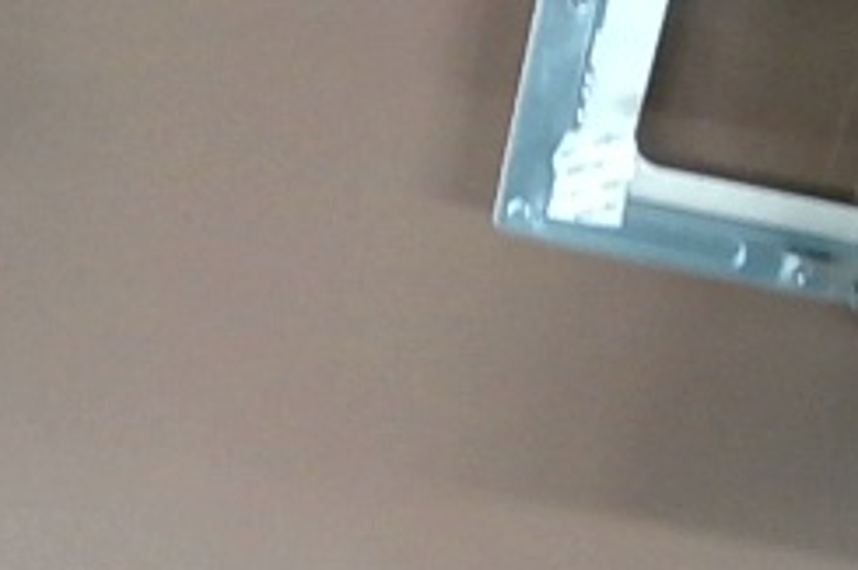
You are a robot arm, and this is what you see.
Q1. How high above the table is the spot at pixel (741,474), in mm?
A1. 0 millimeters.

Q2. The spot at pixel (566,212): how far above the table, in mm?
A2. 36 millimeters.

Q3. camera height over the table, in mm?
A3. 449 millimeters.

